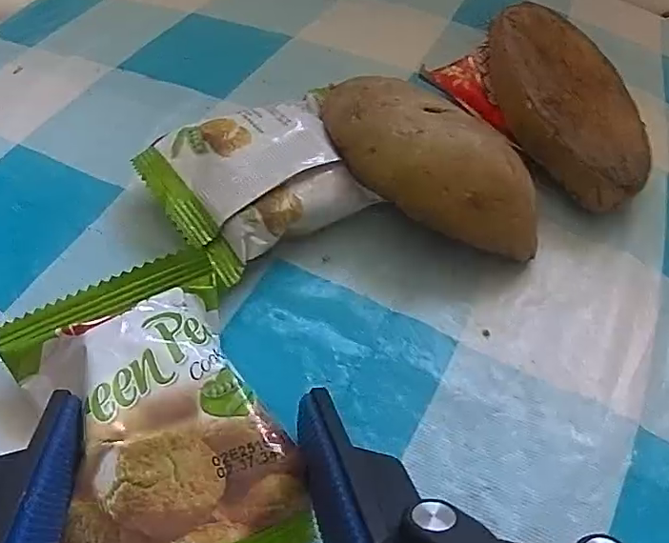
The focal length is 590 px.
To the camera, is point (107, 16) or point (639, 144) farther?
point (107, 16)

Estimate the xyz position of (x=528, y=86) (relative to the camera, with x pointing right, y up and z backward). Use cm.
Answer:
(6.6, 5.9, -18.0)

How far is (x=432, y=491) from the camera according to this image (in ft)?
0.416

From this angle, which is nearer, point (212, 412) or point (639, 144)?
point (212, 412)

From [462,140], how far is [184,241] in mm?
85

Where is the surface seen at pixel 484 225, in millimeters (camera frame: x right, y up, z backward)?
(41, 12, -154)

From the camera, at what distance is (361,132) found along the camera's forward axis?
0.162 metres

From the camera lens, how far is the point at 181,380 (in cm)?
11.3

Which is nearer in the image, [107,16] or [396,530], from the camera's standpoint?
[396,530]

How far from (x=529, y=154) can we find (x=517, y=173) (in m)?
0.034

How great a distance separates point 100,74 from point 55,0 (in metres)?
0.099

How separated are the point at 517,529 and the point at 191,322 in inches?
3.51

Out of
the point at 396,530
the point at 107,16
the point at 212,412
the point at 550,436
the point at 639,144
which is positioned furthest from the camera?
the point at 107,16

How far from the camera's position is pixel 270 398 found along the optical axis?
138 mm

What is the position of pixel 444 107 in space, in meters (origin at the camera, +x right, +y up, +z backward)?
(0.035, 0.048, -0.171)

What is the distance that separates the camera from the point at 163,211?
174 millimetres

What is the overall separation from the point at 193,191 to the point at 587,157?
0.121 m

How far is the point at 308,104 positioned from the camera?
0.178m

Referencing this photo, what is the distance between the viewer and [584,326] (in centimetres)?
15.8

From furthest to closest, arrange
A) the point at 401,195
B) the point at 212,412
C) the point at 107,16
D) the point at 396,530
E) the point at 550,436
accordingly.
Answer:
1. the point at 107,16
2. the point at 401,195
3. the point at 550,436
4. the point at 212,412
5. the point at 396,530

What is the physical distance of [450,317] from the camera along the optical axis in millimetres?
157

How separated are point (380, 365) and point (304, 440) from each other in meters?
0.038

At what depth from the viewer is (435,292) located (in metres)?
0.162
